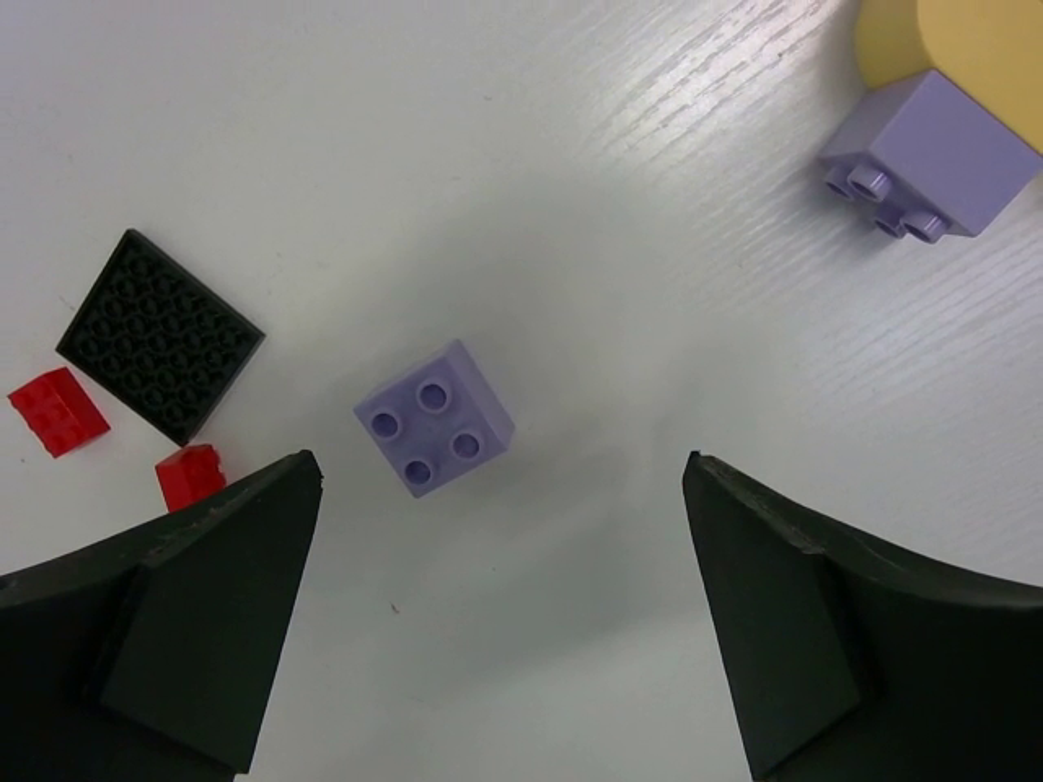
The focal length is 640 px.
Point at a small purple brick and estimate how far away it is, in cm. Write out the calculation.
Pixel: (435, 422)
Edges: (385, 455), (490, 389)
Apparent size = sqrt((490 - 385)^2 + (455 - 389)^2) = 124 px
Real size: about 3.4 cm
Distance = focal length * real size / apparent size = 640 * 3.4 / 124 = 17.5 cm
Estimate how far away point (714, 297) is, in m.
0.174
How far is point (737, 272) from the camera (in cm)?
17.2
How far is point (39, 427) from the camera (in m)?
0.194
